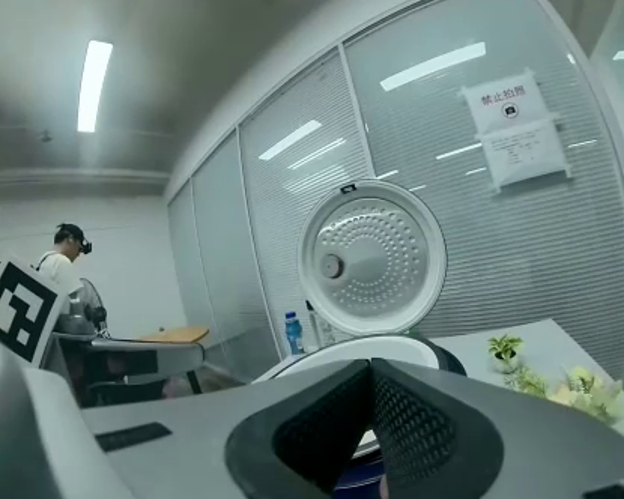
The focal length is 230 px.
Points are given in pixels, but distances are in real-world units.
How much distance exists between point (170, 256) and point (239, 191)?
6.975 ft

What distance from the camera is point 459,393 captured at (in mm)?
60

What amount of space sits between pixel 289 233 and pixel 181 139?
7.835 feet

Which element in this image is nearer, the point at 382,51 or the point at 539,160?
the point at 539,160

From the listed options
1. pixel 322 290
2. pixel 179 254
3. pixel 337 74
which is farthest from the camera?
pixel 179 254

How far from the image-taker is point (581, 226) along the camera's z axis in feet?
1.57

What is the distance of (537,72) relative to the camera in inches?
19.22

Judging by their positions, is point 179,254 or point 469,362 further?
point 179,254

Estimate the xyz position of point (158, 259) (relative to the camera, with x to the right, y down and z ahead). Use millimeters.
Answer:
(-2233, 139, 3159)

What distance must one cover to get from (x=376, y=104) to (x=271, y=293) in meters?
1.43

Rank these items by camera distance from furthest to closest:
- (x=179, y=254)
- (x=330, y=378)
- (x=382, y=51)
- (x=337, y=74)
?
(x=179, y=254) > (x=337, y=74) > (x=382, y=51) > (x=330, y=378)

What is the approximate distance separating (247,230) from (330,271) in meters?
1.55

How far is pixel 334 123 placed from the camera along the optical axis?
1197mm

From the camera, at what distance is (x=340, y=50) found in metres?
1.11

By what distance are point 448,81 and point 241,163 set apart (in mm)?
1590

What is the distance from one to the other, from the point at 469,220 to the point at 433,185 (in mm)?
222

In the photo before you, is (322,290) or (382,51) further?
(382,51)

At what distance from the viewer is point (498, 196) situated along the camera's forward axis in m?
0.70

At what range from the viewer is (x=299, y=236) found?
1.433ft

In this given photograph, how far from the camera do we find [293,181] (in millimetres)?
1445

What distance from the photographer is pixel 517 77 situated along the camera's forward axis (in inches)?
21.56

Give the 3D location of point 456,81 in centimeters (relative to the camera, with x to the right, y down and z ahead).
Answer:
(60.0, -76.8, 73.7)

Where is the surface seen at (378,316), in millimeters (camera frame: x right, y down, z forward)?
(109, 115, 365)
